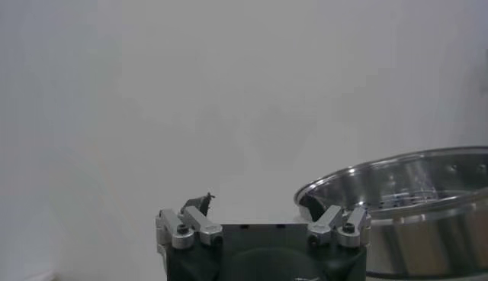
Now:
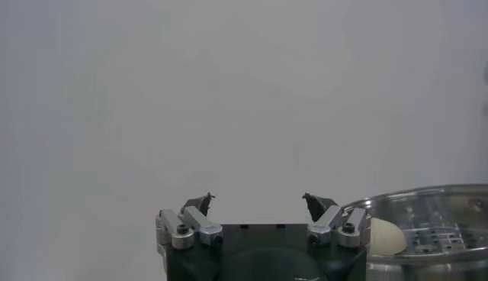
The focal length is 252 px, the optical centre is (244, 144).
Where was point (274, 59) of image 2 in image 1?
[259, 30]
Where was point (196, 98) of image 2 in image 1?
[179, 71]
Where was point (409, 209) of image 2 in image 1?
[391, 176]
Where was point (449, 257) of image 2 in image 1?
[423, 208]
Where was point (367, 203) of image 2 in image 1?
[351, 171]
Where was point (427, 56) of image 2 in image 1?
[412, 27]
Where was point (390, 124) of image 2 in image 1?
[374, 97]
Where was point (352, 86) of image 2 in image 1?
[338, 58]
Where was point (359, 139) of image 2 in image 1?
[345, 112]
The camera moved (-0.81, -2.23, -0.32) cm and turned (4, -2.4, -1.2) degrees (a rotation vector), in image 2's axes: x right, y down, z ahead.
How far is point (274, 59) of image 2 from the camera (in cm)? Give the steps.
Same point in image 1: (259, 30)
Lens distortion: small
Without the rotation = (259, 30) rotated by (-4, 2.4, 1.2) degrees = (271, 51)
Parallax in y = 51 - 59 = -8 px, too small to triangulate
Estimated depth ~ 65.2 cm
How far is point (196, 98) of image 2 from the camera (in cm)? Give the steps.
Same point in image 1: (179, 71)
Lens distortion: small
Without the rotation = (179, 71) rotated by (-4, 2.4, 1.2) degrees = (192, 89)
Parallax in y = 89 - 98 = -9 px, too small to triangulate
Estimated depth ~ 63.1 cm
